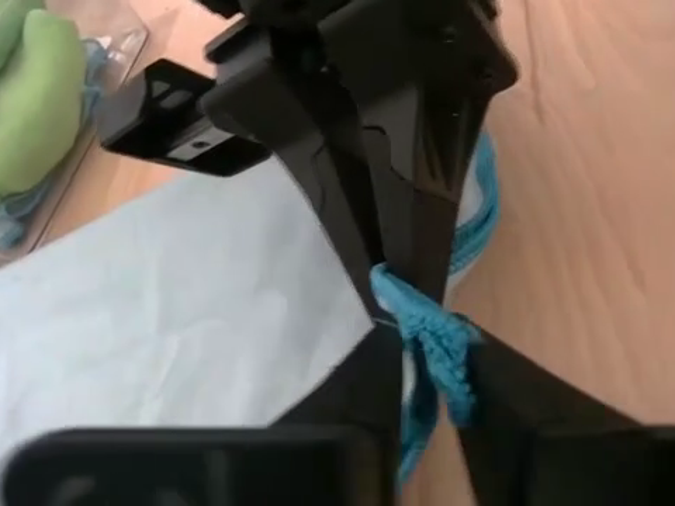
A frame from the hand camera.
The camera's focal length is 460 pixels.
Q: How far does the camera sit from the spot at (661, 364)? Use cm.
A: It's 11.8cm away.
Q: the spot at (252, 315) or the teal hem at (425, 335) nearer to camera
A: The teal hem at (425, 335) is closer.
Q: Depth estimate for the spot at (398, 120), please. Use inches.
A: Estimated at 4.1in.
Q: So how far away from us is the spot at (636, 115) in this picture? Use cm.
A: The camera is 15.5cm from the spot at (636, 115).
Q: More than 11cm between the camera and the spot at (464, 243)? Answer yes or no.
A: Yes
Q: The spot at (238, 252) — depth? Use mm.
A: The depth is 218mm.
